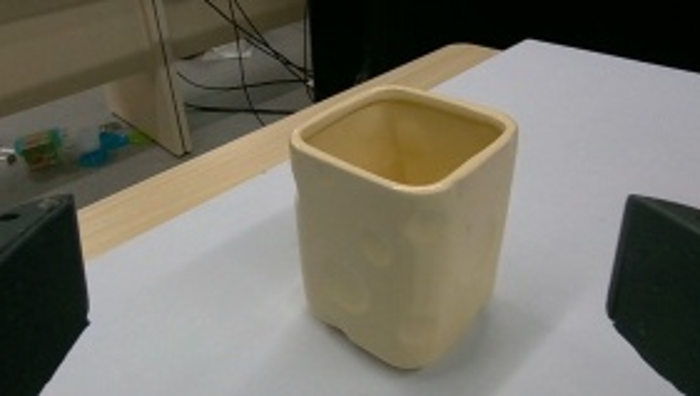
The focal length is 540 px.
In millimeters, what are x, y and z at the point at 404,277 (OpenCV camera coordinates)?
(22, 32, 222)

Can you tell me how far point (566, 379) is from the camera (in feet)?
0.85

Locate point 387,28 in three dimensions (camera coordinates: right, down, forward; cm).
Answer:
(9.6, -44.4, 140.7)

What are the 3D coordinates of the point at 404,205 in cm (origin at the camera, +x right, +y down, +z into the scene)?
(2.0, 0.3, 20.3)

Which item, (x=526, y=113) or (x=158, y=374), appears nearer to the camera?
(x=158, y=374)

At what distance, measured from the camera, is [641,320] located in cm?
7.1

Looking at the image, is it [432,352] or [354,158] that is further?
[354,158]

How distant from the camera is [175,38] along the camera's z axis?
5.009ft

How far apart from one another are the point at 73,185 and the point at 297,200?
156.7 centimetres

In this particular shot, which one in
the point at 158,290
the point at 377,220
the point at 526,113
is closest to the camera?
the point at 377,220

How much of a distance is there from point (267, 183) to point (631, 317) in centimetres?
34.6

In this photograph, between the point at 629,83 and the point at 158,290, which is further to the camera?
the point at 629,83

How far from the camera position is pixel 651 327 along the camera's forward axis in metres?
0.07

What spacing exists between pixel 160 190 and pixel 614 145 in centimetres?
36.3

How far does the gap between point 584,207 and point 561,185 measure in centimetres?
2.8

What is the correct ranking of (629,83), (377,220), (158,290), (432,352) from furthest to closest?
1. (629,83)
2. (158,290)
3. (432,352)
4. (377,220)

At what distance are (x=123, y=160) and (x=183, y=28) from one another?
485 mm

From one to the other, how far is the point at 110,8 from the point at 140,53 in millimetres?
152

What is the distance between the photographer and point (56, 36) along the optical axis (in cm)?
131.9

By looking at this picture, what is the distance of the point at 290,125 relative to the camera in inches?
20.68

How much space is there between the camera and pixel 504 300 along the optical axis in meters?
0.30

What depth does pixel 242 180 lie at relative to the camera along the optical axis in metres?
0.44

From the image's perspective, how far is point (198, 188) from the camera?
43.4 centimetres
